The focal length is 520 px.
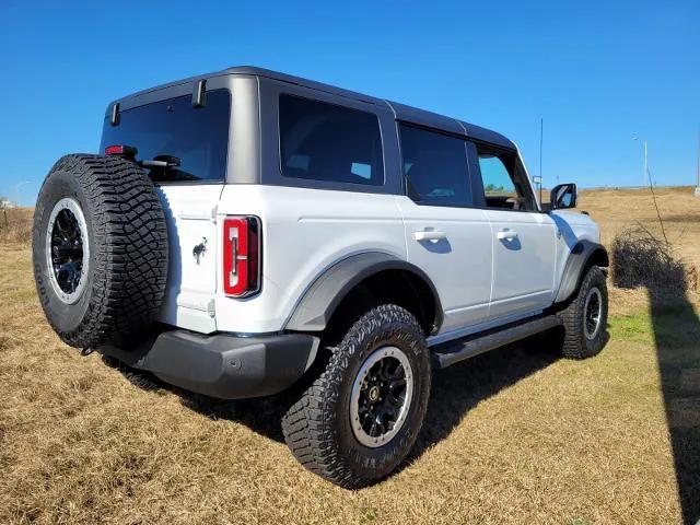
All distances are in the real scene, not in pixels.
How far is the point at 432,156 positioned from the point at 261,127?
1.44 metres

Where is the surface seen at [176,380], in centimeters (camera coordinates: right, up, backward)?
(-78, -53, -233)

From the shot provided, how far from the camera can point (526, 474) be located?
2.74 metres

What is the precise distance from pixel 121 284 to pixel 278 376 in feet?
2.50

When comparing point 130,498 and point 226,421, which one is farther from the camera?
point 226,421

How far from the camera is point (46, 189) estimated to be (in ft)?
8.26

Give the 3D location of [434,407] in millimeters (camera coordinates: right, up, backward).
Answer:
(598, -1023, -3645)

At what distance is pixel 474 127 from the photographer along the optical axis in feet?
12.6

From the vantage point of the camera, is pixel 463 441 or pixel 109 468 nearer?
pixel 109 468

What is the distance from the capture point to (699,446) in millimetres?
3055

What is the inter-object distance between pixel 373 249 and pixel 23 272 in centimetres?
835

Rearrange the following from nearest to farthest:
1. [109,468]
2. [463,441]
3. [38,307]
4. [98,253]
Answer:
[98,253] → [109,468] → [463,441] → [38,307]

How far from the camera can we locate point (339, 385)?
2.38 meters

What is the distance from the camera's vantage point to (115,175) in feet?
7.48

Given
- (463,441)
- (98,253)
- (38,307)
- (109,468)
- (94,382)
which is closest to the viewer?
(98,253)

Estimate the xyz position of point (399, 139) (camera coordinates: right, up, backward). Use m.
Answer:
(0.30, 0.73, -3.07)

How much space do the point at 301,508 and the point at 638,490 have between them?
5.52 ft

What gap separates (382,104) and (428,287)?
1101 mm

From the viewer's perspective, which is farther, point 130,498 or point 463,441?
point 463,441

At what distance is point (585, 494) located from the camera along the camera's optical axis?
2.56 meters

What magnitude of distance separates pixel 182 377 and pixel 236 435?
934 millimetres

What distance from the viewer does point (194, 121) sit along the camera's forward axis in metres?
2.57

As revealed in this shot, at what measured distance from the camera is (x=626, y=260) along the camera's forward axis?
343 inches
